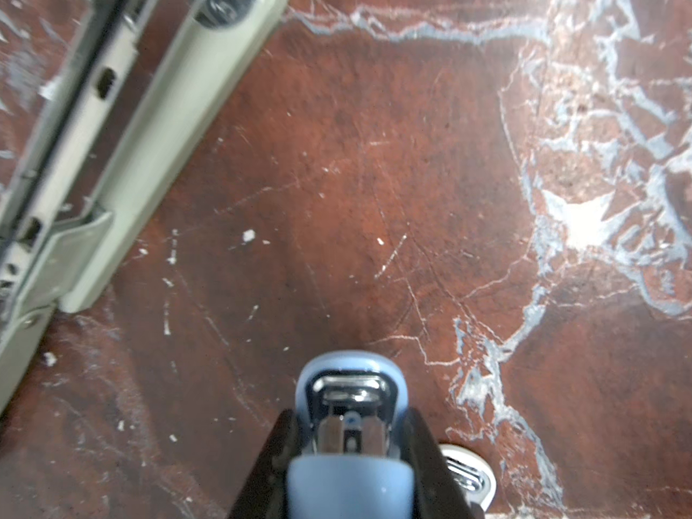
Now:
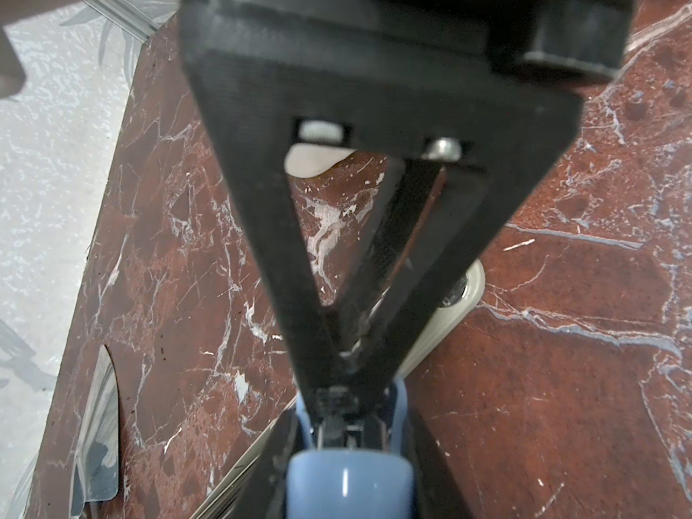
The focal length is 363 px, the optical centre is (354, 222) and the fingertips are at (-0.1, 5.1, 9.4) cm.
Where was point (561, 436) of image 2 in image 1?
[404, 182]
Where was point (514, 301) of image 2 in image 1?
out of view
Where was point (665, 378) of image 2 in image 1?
[528, 80]
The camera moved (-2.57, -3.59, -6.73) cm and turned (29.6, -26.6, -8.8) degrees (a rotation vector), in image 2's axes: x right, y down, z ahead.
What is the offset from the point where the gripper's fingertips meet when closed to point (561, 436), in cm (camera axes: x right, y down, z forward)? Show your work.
Match in image 1: (404, 182)
Lens distortion: small
Corrected for the turn = (404, 182) rotated by (-29.6, 26.6, 8.8) degrees = (613, 423)
Shift in x = 613 - 561 = 52 px
Pixels from centre = 613 - 354 = 259 px
Depth = (focal length * move right - pixels from centre * move ahead) / shift = (363 * (-2.57) - 259 * (-6.73)) / 52 = (-932.91 - (-1743.07)) / 52 = 810.16 / 52 = 15.6 cm
Right of the camera: about 9.0 cm
Down from the camera: about 8.7 cm
From the fingertips = (right, down, depth) - fingertips = (9.0, 8.7, 15.6) - (-0.1, 5.1, 9.4) = (9.1, 3.6, 6.2) cm
Between the fingers? no
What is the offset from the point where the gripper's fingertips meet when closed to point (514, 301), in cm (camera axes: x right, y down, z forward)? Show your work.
Match in image 1: out of view, so can't triangulate
Estimated depth: about 18.4 cm
Right of the camera: about 8.1 cm
Down from the camera: about 3.7 cm
From the fingertips = (right, down, depth) - fingertips = (8.1, 3.7, 18.4) - (-0.1, 5.1, 9.4) = (8.2, -1.4, 9.0) cm
Between the fingers? no
